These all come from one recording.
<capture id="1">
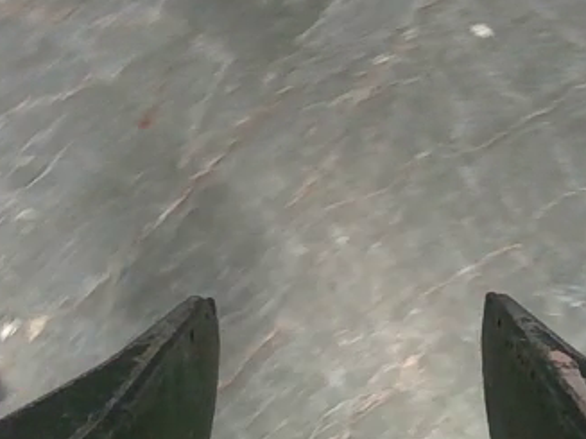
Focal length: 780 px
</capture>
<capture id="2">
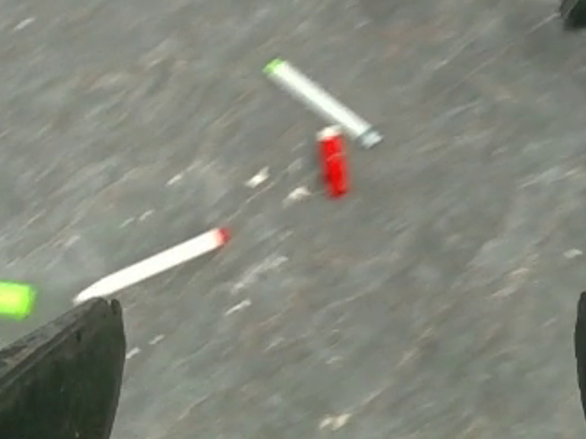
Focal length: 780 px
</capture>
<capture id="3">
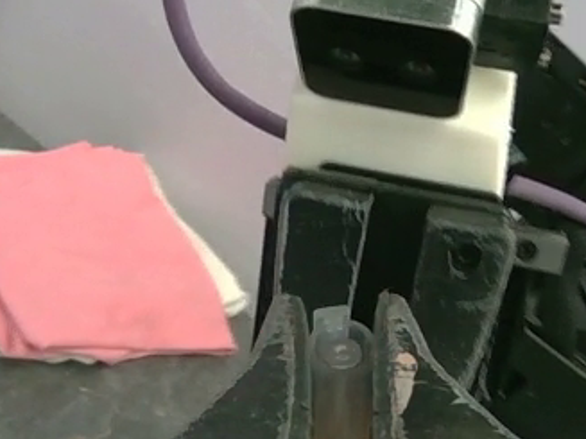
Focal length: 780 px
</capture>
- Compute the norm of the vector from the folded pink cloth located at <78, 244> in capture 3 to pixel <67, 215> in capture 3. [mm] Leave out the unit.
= 31
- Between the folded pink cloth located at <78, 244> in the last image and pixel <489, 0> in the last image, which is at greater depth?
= folded pink cloth located at <78, 244> in the last image
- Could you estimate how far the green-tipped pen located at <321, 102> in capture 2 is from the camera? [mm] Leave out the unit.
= 460
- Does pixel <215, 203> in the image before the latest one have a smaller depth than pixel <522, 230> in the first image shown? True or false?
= False
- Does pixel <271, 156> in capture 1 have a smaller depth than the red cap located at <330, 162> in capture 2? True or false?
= True
